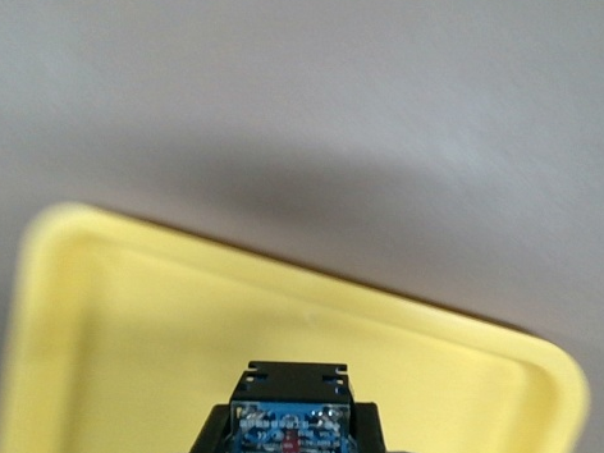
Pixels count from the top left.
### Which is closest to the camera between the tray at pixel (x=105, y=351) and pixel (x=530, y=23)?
Pixel (x=530, y=23).

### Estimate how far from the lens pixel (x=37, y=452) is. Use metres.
0.339 metres.

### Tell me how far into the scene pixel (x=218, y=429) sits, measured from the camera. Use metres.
0.140 metres.

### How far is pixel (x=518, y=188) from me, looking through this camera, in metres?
0.271 metres.

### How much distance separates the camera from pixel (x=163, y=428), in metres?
0.327 metres.

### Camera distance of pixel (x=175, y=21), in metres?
0.290 metres.

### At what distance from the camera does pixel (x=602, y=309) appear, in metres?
0.271 metres.

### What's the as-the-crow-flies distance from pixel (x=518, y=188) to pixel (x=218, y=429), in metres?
0.210 metres.

